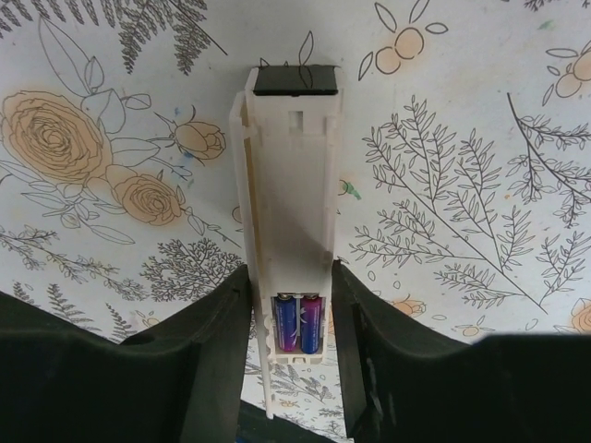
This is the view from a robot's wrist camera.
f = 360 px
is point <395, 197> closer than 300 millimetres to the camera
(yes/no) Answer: Yes.
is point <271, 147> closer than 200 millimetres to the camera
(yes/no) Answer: Yes.
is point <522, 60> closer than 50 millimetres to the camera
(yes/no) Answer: No.
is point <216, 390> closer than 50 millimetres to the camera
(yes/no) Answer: No.
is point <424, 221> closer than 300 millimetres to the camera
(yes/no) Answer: Yes.
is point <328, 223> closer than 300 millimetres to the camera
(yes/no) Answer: Yes.
